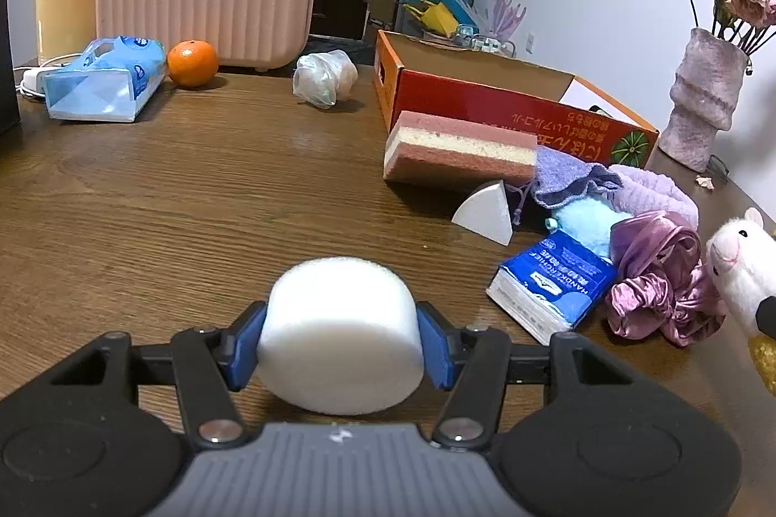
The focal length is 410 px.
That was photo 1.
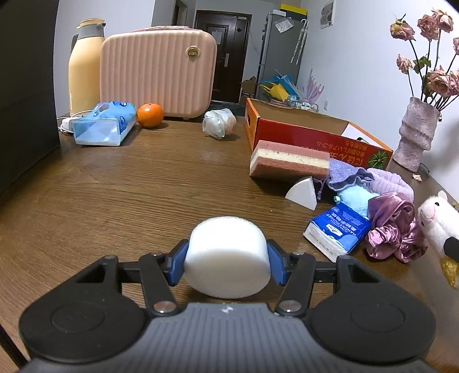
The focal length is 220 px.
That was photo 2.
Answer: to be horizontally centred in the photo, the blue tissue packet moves left.
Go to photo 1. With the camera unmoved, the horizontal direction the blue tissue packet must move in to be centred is left.
